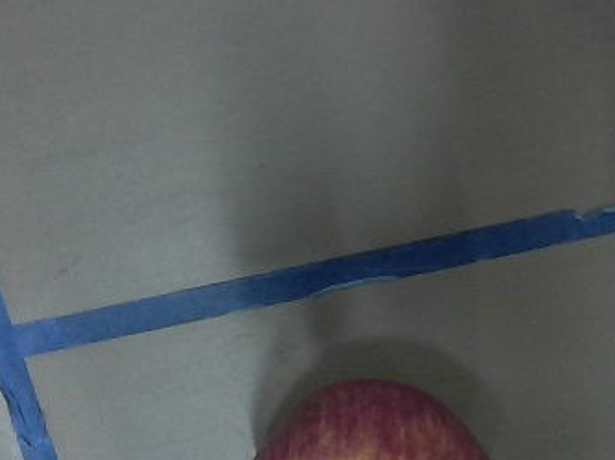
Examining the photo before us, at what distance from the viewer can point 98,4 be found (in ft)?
0.746

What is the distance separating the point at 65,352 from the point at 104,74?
0.077 metres

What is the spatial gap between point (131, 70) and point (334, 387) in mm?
99

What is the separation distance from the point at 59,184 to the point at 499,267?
0.121m

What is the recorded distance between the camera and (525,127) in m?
0.229

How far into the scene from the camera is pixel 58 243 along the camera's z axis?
0.238 metres

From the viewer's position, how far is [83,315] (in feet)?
0.792

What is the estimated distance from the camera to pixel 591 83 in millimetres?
227

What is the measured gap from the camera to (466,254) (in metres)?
0.235

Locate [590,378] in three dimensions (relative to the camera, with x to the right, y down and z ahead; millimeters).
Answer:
(83, 43, 241)

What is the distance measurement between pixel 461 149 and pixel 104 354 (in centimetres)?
11.5

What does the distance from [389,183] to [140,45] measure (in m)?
0.073

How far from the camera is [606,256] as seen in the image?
23.5cm

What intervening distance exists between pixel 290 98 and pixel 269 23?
1.9 cm

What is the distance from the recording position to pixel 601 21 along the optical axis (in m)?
0.224

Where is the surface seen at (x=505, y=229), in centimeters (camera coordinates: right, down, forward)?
(5.5, 0.0, 23.4)

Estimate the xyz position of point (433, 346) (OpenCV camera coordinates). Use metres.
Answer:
(0.036, 0.033, 0.241)

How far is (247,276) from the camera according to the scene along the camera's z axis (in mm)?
238
